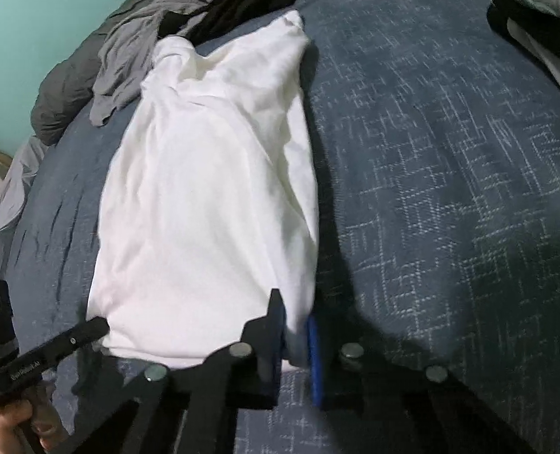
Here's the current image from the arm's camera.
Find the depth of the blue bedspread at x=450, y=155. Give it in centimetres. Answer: 11.4
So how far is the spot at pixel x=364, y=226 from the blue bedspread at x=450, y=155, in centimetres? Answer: 5.8
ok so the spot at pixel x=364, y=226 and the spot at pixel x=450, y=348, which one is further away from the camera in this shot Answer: spot at pixel x=364, y=226
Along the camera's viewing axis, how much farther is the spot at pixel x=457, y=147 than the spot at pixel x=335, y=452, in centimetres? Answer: 2.6
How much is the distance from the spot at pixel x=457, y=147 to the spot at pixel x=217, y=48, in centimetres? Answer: 35.7
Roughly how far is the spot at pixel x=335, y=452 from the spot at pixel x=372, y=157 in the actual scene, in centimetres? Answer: 14.7
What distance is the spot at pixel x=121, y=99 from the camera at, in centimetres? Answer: 45.4
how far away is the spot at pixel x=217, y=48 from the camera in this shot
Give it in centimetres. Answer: 32.9
